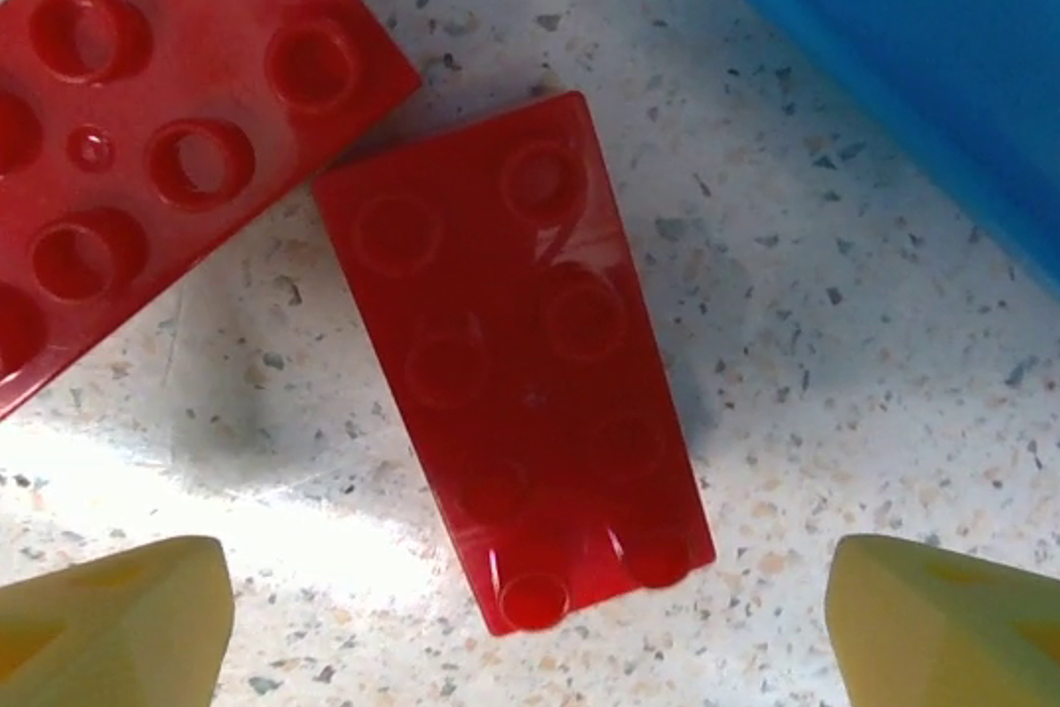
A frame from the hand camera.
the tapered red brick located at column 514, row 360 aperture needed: 1.2 inches
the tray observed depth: 2.6 inches
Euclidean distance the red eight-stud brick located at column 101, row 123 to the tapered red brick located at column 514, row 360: 2.0 inches
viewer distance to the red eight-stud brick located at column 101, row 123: 3.1 inches
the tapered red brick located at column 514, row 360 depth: 3.5 inches
